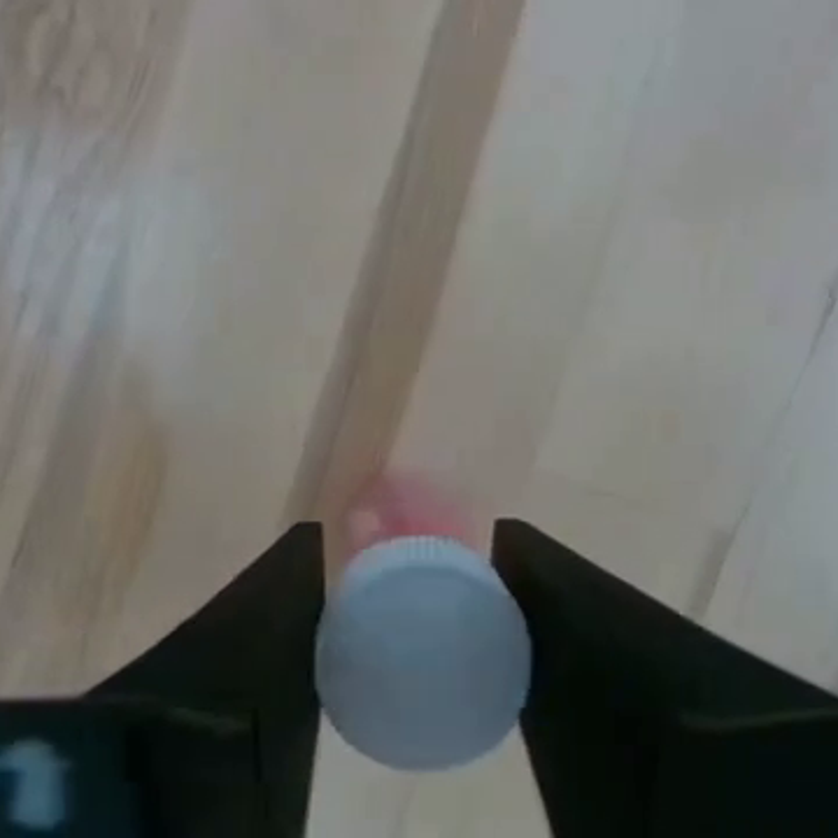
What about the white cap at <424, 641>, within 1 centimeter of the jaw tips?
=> Nope
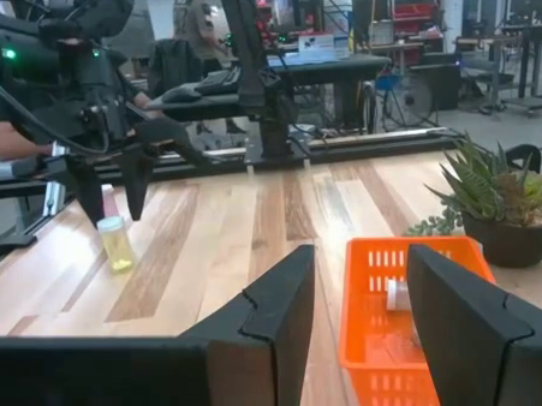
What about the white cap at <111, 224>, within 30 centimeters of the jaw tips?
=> Nope
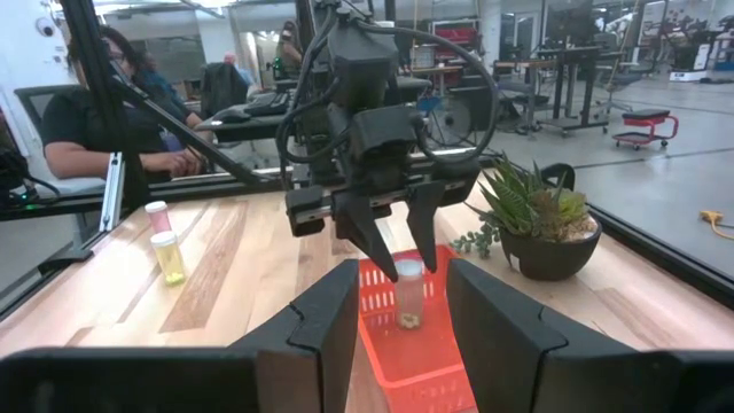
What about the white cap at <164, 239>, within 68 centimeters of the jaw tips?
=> Yep
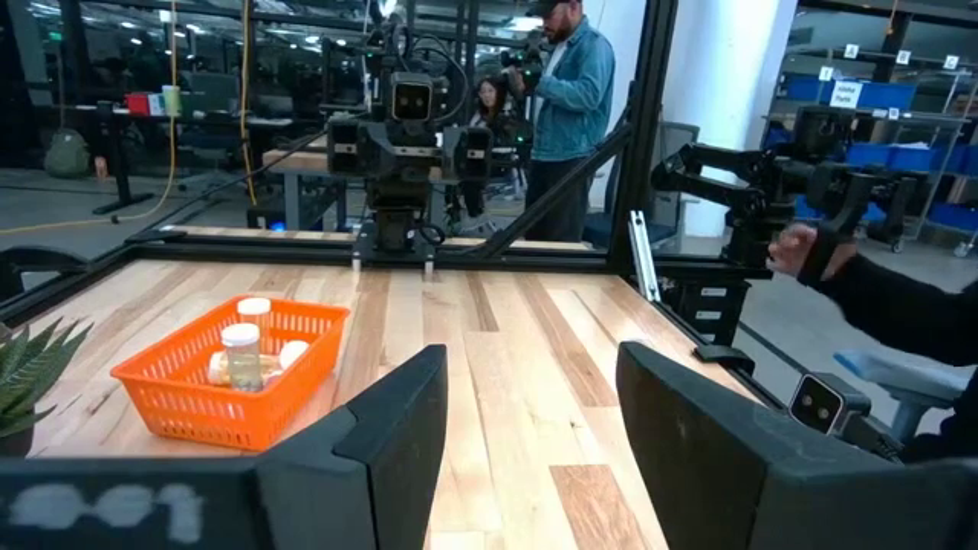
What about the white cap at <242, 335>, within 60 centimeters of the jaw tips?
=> Yep
